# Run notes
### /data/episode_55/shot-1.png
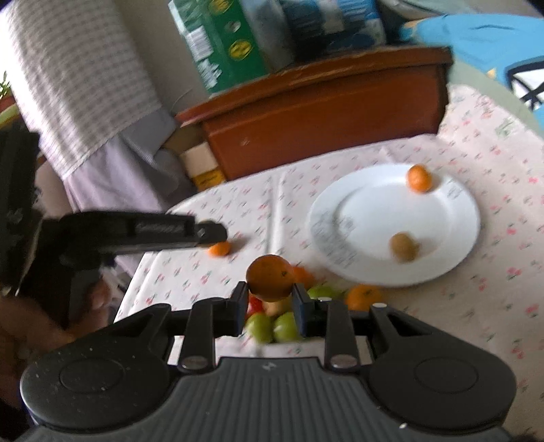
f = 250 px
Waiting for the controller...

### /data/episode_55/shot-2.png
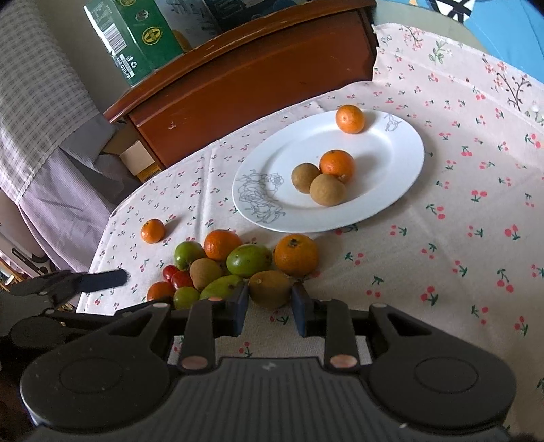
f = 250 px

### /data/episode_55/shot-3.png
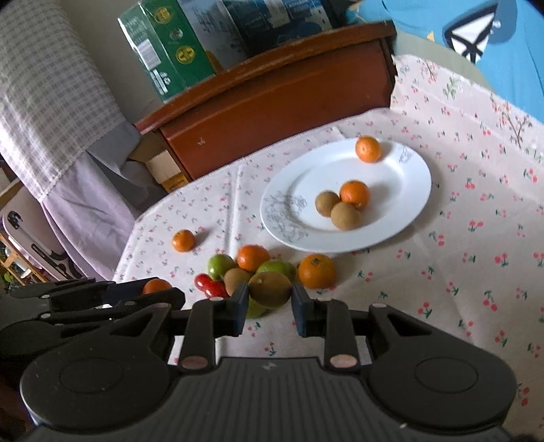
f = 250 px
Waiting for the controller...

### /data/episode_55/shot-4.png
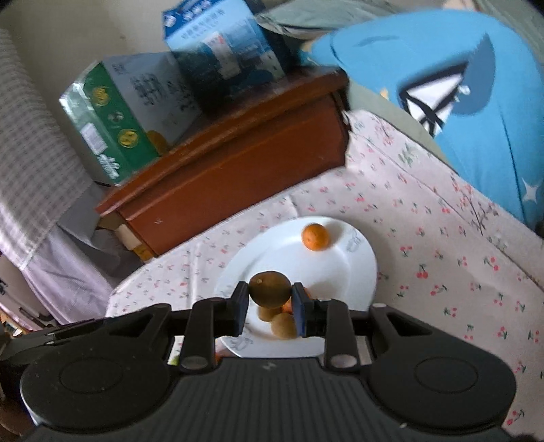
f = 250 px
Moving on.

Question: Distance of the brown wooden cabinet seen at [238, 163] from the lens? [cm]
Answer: 40.5 cm

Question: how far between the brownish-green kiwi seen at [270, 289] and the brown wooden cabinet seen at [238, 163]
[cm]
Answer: 30.7 cm

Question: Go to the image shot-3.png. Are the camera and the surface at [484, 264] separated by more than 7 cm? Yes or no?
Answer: yes

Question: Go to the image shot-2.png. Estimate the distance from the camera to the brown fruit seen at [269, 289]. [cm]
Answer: 13.8 cm

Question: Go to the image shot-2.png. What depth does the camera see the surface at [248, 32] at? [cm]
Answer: 28.9 cm

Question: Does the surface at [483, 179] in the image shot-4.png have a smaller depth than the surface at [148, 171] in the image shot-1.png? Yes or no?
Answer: yes

